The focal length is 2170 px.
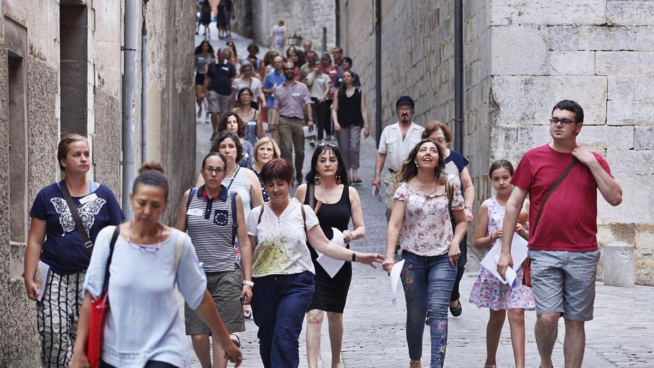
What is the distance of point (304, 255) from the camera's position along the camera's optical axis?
42.4 ft

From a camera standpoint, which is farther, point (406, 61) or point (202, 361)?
point (406, 61)

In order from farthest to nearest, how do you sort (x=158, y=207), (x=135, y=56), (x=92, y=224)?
(x=135, y=56), (x=92, y=224), (x=158, y=207)

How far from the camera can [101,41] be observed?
57.4ft

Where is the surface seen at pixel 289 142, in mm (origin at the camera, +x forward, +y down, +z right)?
(31844, -617, -549)

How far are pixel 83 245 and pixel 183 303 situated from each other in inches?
321

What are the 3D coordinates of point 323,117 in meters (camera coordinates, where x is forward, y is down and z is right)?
(39.37, -1.21, -0.06)

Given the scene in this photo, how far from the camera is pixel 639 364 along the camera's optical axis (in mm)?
14547

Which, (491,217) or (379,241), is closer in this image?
(491,217)

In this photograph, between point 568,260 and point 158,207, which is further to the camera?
point 568,260

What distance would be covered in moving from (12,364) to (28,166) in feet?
5.15

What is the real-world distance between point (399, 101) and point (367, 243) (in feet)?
12.0

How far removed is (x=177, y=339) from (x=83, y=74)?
8.32 m

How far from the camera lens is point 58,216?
37.4ft

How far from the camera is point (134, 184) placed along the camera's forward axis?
823 cm

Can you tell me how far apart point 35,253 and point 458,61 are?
15855 mm

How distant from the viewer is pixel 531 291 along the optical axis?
46.9 feet

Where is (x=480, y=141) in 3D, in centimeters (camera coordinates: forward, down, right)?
(2458, -48, 174)

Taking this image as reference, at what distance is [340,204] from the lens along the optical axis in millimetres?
14141

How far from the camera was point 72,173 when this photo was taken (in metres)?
11.5

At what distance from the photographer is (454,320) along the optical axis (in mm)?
18562

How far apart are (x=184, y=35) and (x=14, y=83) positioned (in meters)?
16.5

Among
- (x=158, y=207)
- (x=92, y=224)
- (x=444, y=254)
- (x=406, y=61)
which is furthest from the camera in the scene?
(x=406, y=61)
